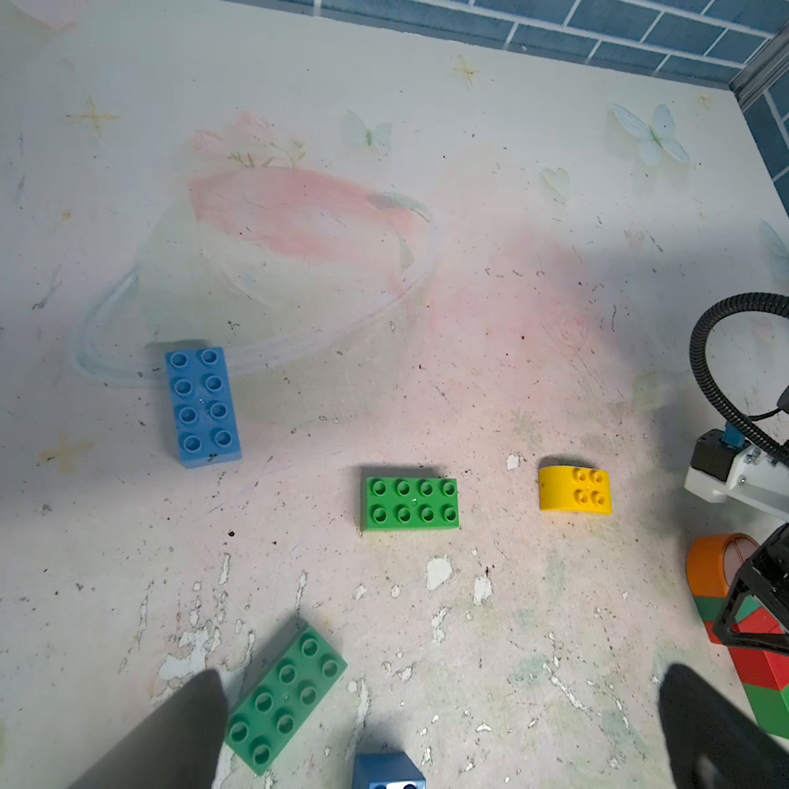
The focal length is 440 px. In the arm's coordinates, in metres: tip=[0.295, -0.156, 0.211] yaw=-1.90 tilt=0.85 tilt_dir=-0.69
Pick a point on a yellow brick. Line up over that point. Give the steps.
Yellow brick: pixel (572, 488)
Where the gripper would land: (320, 611)
Error right in the picture ≈ 0.179 m
Error up in the picture ≈ 0.077 m
Picture right, in the arm's axes = (cos(yaw), sin(yaw)) = (cos(-1.90), sin(-1.90)) = (-0.323, -0.946)
Picture up, in the arm's axes = (-sin(yaw), cos(yaw)) = (0.946, -0.323)
Move = error right · picture right + error up · picture up = 0.179 · (-0.323, -0.946) + 0.077 · (0.946, -0.323) = (0.015, -0.194) m
Target = tip + move = (0.295, -0.156) + (0.015, -0.194) = (0.310, -0.350) m
Length of the move = √(0.015² + (-0.194)²) = 0.195 m
Lined up before moving (within 0.02 m)? 0.195 ≥ 0.02, so no
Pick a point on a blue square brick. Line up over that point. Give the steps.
Blue square brick: pixel (200, 390)
Where the gripper would land: (320, 611)
Error right in the picture ≈ -0.081 m
Error up in the picture ≈ 0.116 m
Picture right, in the arm's axes = (cos(yaw), sin(yaw)) = (cos(-1.90), sin(-1.90)) = (-0.323, -0.946)
Picture up, in the arm's axes = (-sin(yaw), cos(yaw)) = (0.946, -0.323)
Move = error right · picture right + error up · picture up = -0.081 · (-0.323, -0.946) + 0.116 · (0.946, -0.323) = (0.136, 0.039) m
Target = tip + move = (0.295, -0.156) + (0.136, 0.039) = (0.431, -0.117) m
Length of the move = √(0.136² + 0.039²) = 0.141 m
Lined up before moving (within 0.02 m)? 0.141 ≥ 0.02, so no
